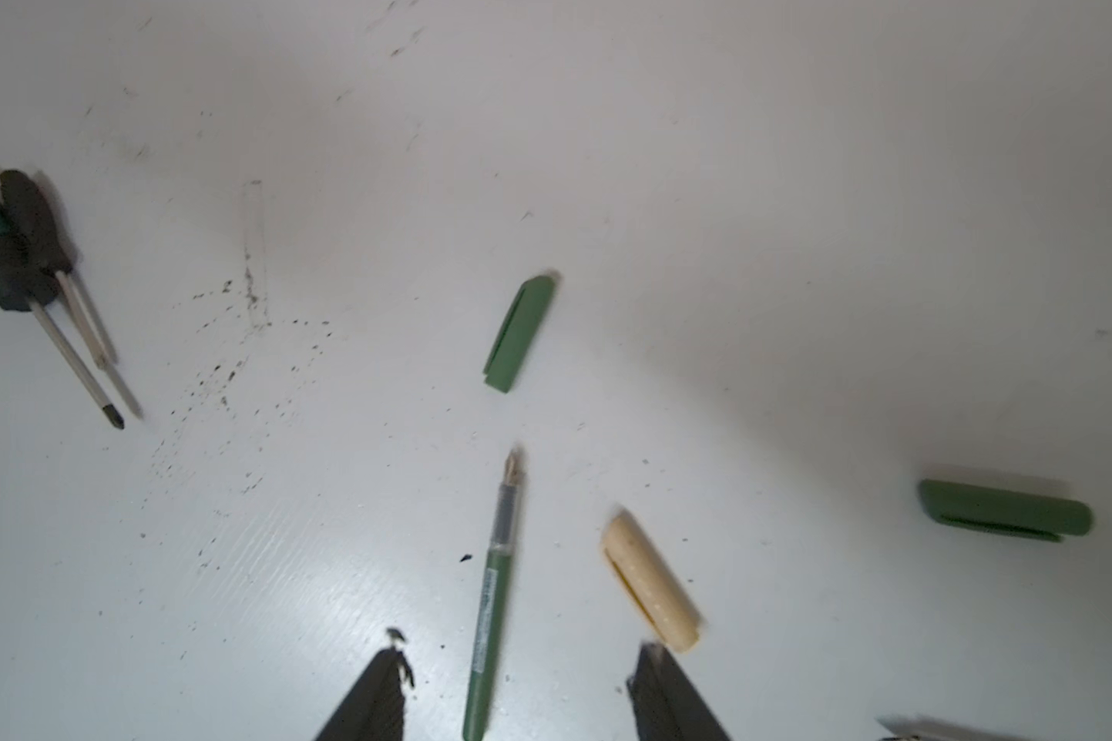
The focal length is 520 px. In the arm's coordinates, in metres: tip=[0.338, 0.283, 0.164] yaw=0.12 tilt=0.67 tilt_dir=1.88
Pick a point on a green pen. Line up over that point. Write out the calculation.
Green pen: at (500, 547)
Going straight down, the gripper lands at: (564, 561)
Offset right in the image ≈ -0.029 m
Offset up in the image ≈ 0.007 m
Image right, in the arm's axes = (cos(yaw), sin(yaw)) = (cos(0.12), sin(0.12)) = (0.993, 0.120)
Image up, in the arm's axes = (-sin(yaw), cos(yaw)) = (-0.120, 0.993)
Move = offset right * image right + offset up * image up = -0.029 * (0.993, 0.120) + 0.007 * (-0.120, 0.993) = (-0.030, 0.003) m
Target = tip + move = (0.338, 0.283) + (-0.030, 0.003) = (0.308, 0.286) m
Length of the move = sqrt((-0.030)^2 + 0.003^2) = 0.030 m
Lined up already (within 0.02 m)? 0.030 >= 0.02, so no
